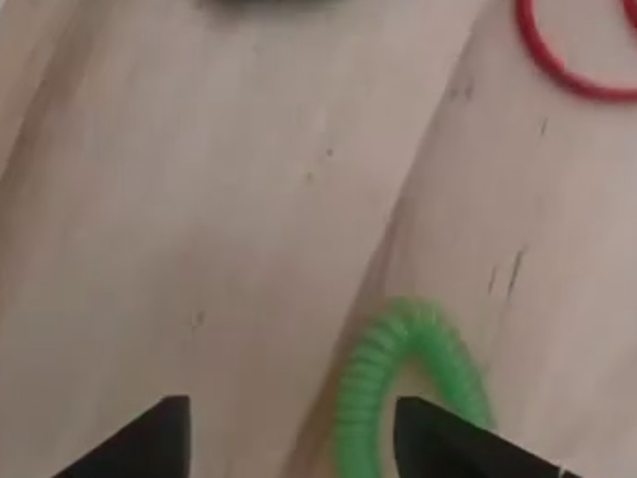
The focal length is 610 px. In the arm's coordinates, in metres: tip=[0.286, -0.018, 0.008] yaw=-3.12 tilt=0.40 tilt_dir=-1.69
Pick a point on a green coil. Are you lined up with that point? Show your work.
Green coil: pixel (360, 430)
Going straight down, the gripper lands at: (283, 417)
Offset right in the picture ≈ 0.016 m
Offset up in the picture ≈ -0.002 m
Picture right, in the arm's axes = (cos(yaw), sin(yaw)) = (cos(-3.12), sin(-3.12)) = (-1.000, -0.022)
Picture up, in the arm's axes = (-sin(yaw), cos(yaw)) = (0.022, -1.000)
Move = offset right × picture right + offset up × picture up = 0.016 × (-1.000, -0.022) + (-0.002) × (0.022, -1.000) = (-0.016, 0.002) m
New position = tip + move = (0.286, -0.018) + (-0.016, 0.002) = (0.270, -0.016) m
Length of the move = √((-0.016)² + 0.002²) = 0.016 m
Lined up (within 0.02 m)? 0.016 < 0.02, so yes
